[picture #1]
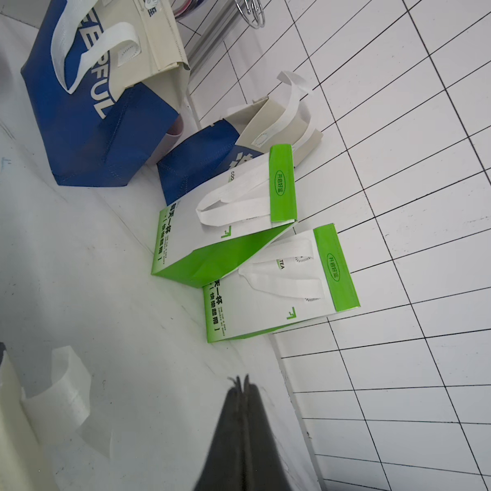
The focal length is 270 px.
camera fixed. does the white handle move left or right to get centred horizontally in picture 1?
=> Right.
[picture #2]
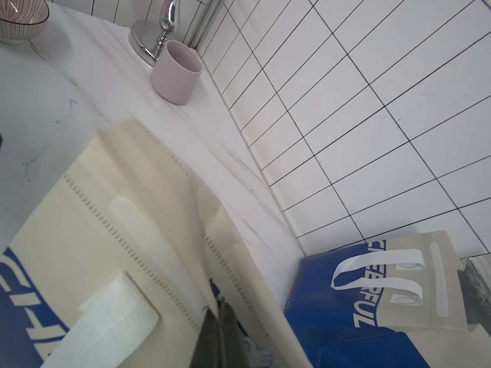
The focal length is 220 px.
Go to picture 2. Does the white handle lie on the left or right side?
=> Right.
